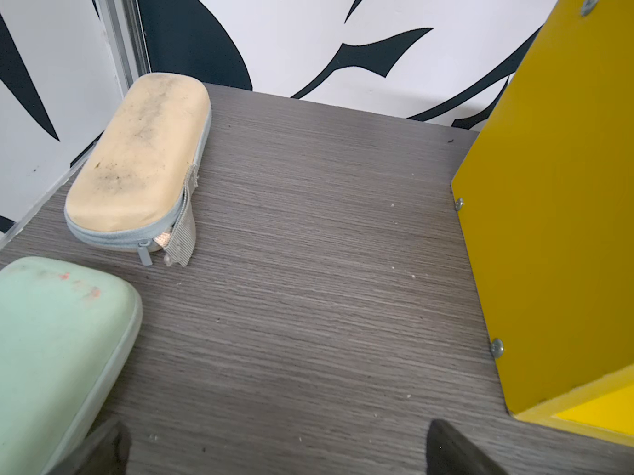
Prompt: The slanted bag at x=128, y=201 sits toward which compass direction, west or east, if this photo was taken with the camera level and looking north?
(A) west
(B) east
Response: A

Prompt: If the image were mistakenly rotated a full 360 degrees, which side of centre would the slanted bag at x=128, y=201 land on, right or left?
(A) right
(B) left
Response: B

